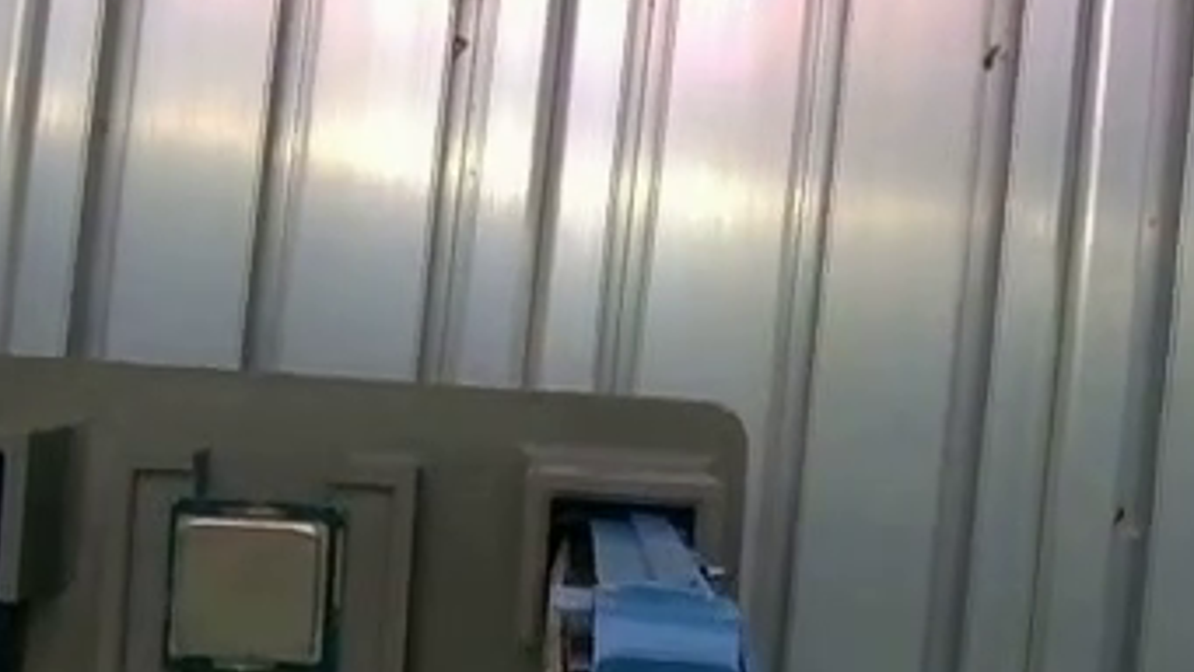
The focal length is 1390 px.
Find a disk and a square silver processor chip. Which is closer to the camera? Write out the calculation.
Disk: pixel (653, 670), depth ≈ 15.1 cm
Square silver processor chip: pixel (250, 589), depth ≈ 29.1 cm
Depths: 15.1 < 29.1
Answer: disk
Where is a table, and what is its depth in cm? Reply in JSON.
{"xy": [1136, 341], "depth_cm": 31.6}
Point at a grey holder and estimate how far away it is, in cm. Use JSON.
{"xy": [299, 460], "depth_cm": 30.3}
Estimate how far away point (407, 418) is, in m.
0.30
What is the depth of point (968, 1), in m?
0.32
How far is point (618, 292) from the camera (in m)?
0.31
